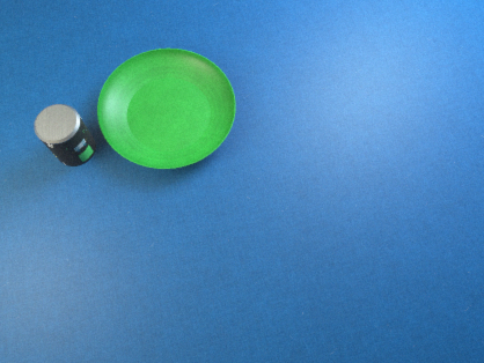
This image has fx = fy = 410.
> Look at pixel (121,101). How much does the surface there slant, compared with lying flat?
26°.
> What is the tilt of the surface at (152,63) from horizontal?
34°.
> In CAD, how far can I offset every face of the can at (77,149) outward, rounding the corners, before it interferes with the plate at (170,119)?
2.0cm.
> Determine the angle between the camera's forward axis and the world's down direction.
20°.
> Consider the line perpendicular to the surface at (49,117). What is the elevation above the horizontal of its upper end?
90°.
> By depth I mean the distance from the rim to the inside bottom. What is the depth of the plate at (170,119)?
3.3cm.
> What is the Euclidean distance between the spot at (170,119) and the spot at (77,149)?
18.7cm.
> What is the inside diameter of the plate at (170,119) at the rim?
25.7cm.
